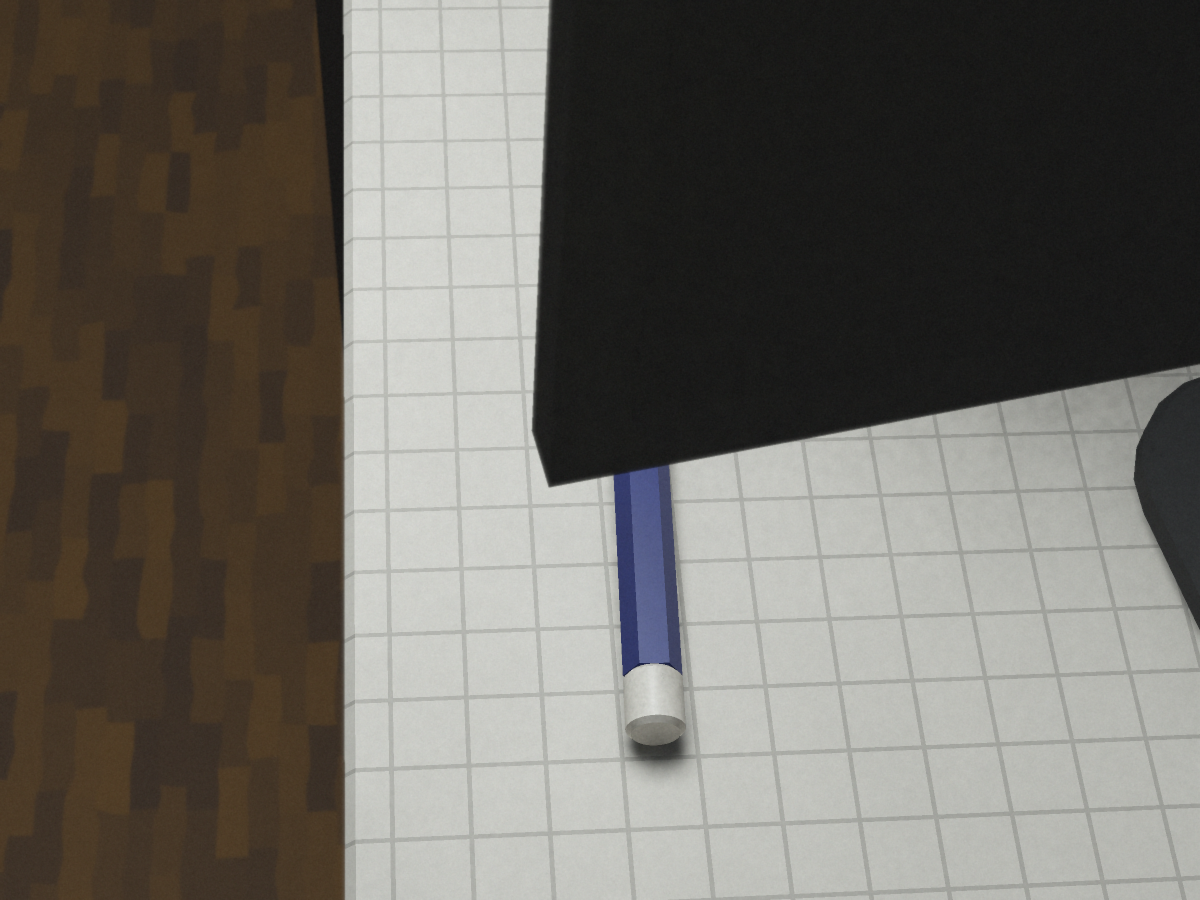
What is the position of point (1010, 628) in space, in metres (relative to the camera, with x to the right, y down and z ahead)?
(0.078, 0.034, 0.406)

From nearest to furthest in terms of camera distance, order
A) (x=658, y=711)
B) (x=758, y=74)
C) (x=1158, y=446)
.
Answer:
(x=758, y=74) < (x=658, y=711) < (x=1158, y=446)

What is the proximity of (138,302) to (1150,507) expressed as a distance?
129.6cm

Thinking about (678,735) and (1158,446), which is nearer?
(678,735)

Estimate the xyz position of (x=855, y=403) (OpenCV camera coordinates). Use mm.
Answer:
(29, -5, 241)

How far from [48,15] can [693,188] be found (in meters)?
1.693

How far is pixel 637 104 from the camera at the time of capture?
19.2 cm

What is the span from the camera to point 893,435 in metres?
0.431

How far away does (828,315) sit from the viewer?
225 millimetres

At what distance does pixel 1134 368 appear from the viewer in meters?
0.251

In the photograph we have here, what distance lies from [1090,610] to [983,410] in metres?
0.049

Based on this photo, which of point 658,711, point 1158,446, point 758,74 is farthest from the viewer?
point 1158,446

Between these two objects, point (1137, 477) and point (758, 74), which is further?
point (1137, 477)

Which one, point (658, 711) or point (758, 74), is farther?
point (658, 711)

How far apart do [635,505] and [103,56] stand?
146.5 centimetres

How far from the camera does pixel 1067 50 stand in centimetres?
20.0

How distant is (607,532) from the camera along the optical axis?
16.30 inches

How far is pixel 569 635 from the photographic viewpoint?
400 millimetres

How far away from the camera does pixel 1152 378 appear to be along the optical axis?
442 millimetres

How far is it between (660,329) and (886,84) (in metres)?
0.037

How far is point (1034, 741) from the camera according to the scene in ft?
1.288

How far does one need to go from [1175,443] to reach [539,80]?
164 mm

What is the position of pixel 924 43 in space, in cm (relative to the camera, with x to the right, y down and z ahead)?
(3.0, -3.7, 19.4)
